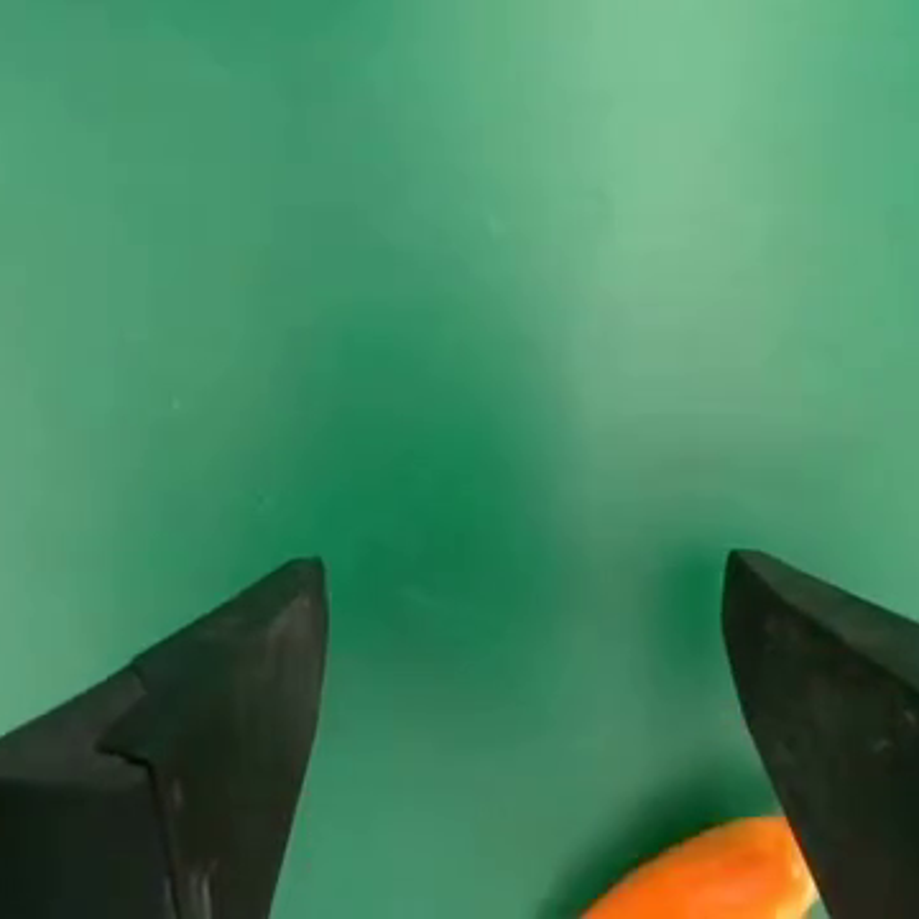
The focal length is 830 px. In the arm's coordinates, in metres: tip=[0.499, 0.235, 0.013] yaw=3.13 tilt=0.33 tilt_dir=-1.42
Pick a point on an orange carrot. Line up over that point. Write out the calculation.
Orange carrot: at (703, 876)
Spot straight below the gripper: (507, 582)
Error right in the picture ≈ 0.026 m
Error up in the picture ≈ -0.038 m
Picture right, in the arm's axes = (cos(yaw), sin(yaw)) = (cos(3.13), sin(3.13)) = (-1.000, 0.012)
Picture up, in the arm's axes = (-sin(yaw), cos(yaw)) = (-0.012, -1.000)
Move = error right * picture right + error up * picture up = 0.026 * (-1.000, 0.012) + (-0.038) * (-0.012, -1.000) = (-0.026, 0.038) m
Goal = tip + move = (0.499, 0.235) + (-0.026, 0.038) = (0.473, 0.273) m
Length of the move = sqrt((-0.026)^2 + 0.038^2) = 0.046 m
Lined up before moving (within 0.02 m)? 0.046 >= 0.02, so no
